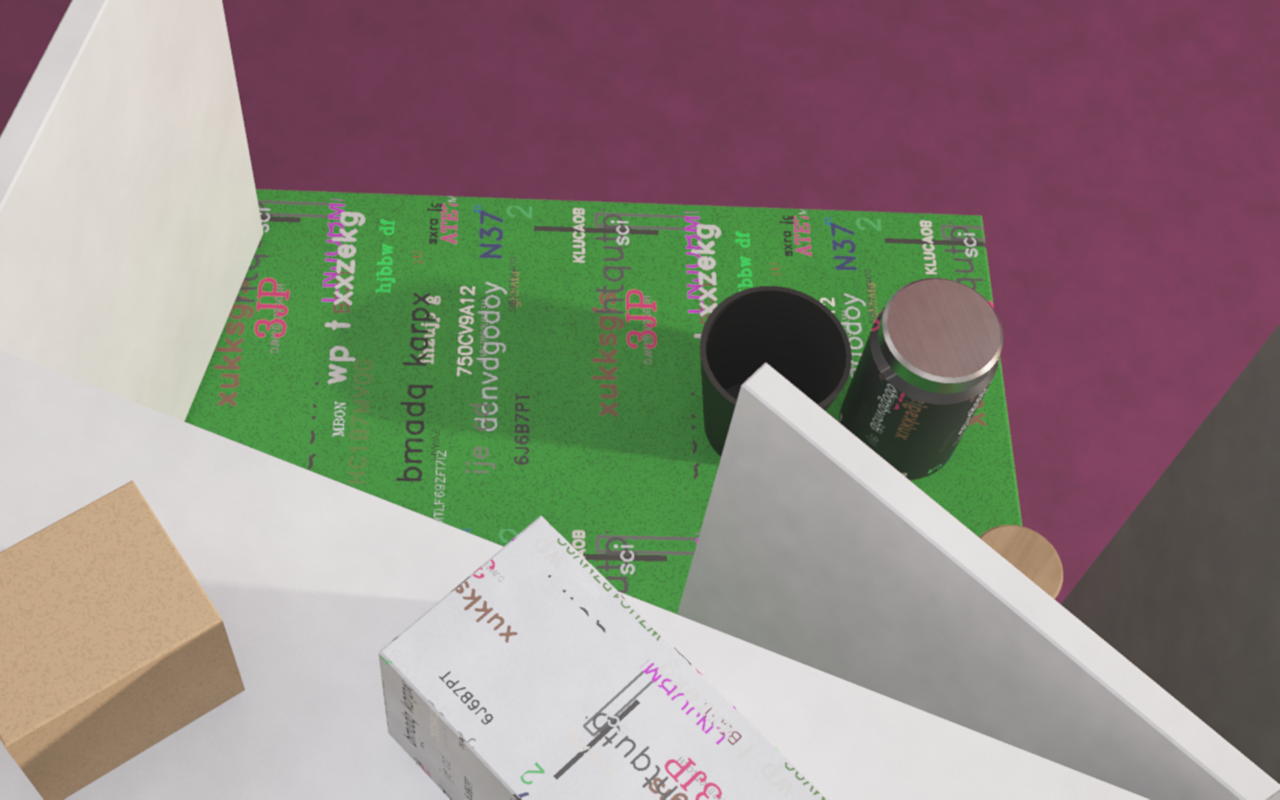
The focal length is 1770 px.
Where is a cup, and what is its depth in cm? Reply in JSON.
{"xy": [774, 340], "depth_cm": 99.1}
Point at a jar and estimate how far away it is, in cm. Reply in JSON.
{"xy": [923, 374], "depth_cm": 90.5}
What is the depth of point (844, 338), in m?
0.947
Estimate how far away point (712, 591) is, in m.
0.818
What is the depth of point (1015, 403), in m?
1.925
